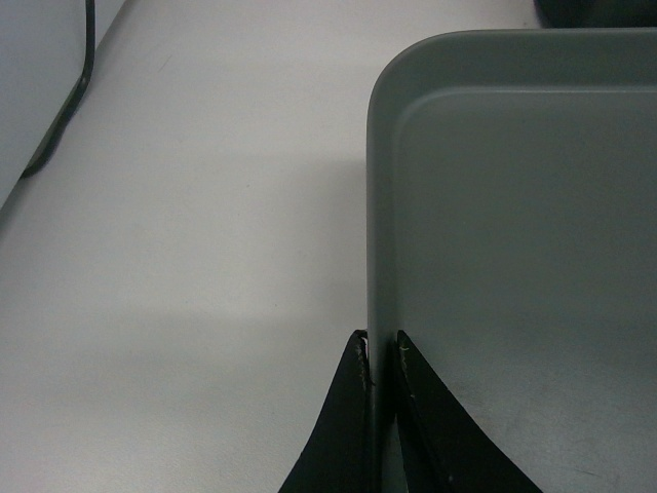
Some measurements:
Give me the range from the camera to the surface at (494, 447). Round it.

0.07 m.

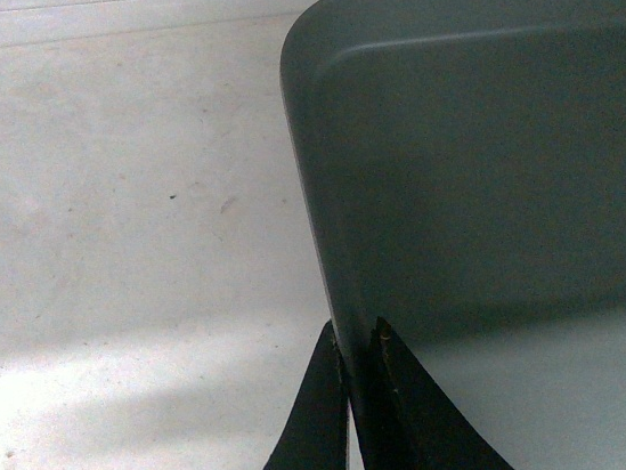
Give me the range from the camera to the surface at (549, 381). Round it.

0.10 m.

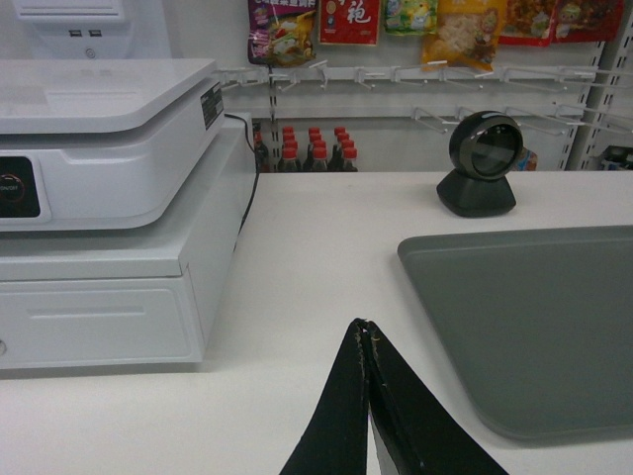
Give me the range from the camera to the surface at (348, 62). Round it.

1.05 m.

